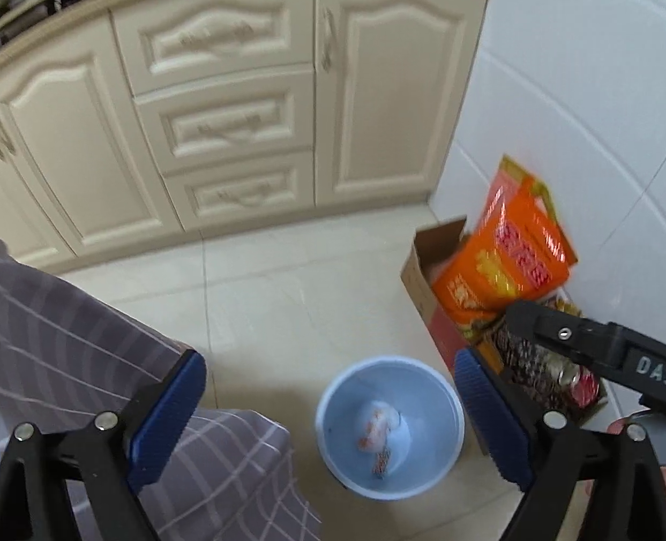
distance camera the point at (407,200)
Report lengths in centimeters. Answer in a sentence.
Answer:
In camera coordinates, the point at (407,200) has a depth of 110.7 cm.
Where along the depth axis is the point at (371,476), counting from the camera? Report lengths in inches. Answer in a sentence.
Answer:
The distance between the lens and the point at (371,476) is 23.8 in.
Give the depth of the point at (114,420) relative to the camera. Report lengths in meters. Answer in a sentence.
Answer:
The point at (114,420) lies at roughly 0.065 m from the camera.
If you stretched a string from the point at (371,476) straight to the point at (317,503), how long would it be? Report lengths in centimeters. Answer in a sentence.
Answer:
A straight line from the point at (371,476) to the point at (317,503) would be 14.9 cm long.
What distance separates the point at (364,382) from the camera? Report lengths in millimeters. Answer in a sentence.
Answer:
In this image, the depth of the point at (364,382) is roughly 594 mm.
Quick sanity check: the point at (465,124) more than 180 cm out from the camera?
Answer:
No.
